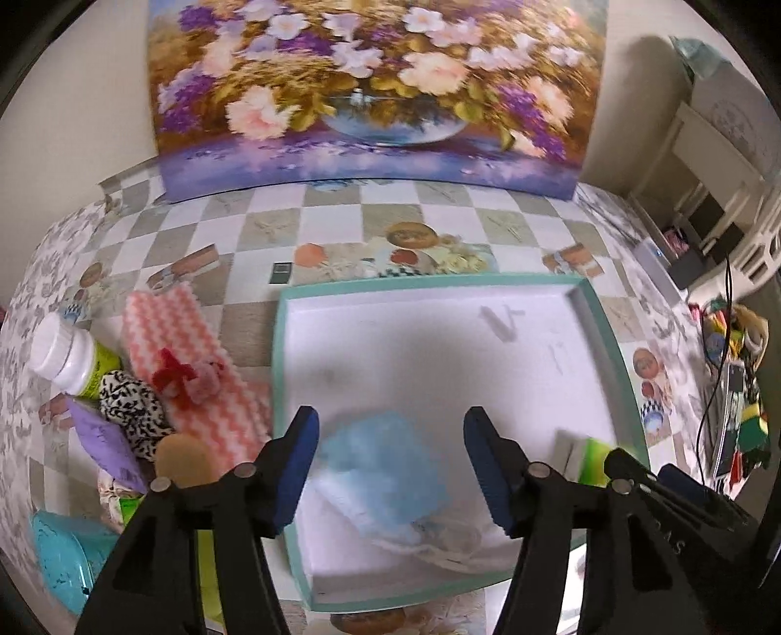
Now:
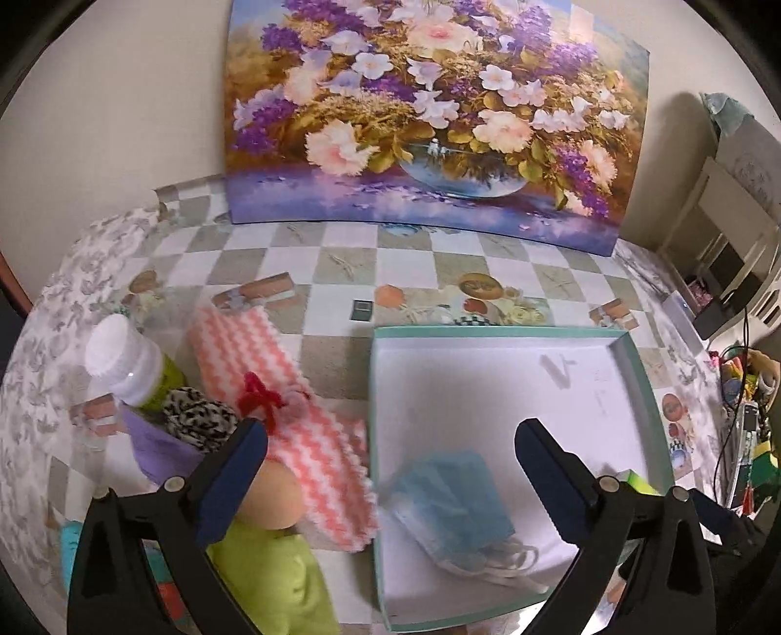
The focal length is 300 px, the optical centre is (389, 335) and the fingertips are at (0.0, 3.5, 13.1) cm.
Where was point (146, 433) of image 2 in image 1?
[82, 419]
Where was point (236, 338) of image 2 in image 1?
[162, 316]
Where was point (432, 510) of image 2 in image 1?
[356, 480]
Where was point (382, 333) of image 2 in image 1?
[293, 294]
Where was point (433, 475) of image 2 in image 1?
[355, 441]
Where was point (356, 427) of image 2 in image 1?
[262, 395]
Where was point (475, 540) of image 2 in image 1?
[406, 513]
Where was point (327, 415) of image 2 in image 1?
[240, 384]
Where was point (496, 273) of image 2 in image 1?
[432, 221]
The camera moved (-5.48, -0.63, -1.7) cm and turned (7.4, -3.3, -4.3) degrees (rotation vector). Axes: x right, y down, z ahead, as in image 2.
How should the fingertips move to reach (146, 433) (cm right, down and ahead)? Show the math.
Same point in image 1: (82, 419)
Lens distortion: too large to triangulate
Depth by eye ~ 14.2 cm
Right of the camera ~ -16.1 cm
Down from the camera ~ 6.5 cm
Offset = (right, down, depth) - fingertips = (-16.1, 6.5, 14.2) - (0.0, 3.5, 13.1) = (-16.1, 3.0, 1.1) cm
Between the fingers? no
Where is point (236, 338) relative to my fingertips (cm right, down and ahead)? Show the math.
Same point in image 1: (162, 316)
Lens distortion: too large to triangulate
Depth by eye ~ 24.7 cm
Right of the camera ~ -13.8 cm
Down from the camera ~ 0.3 cm
Offset = (right, down, depth) - fingertips = (-13.8, 0.3, 24.7) - (0.0, 3.5, 13.1) = (-13.8, -3.2, 11.6) cm
Between the fingers? no
